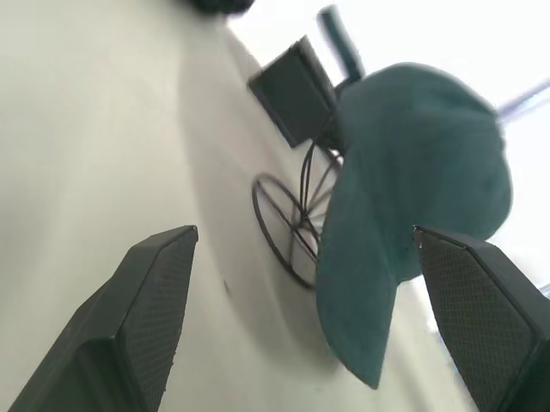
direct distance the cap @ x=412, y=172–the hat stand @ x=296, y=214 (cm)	17.8
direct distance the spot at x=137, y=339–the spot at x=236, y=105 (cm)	36.6
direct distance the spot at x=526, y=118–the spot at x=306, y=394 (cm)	94.6
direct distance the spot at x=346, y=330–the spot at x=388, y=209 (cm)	8.0
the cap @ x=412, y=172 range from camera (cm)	21.6
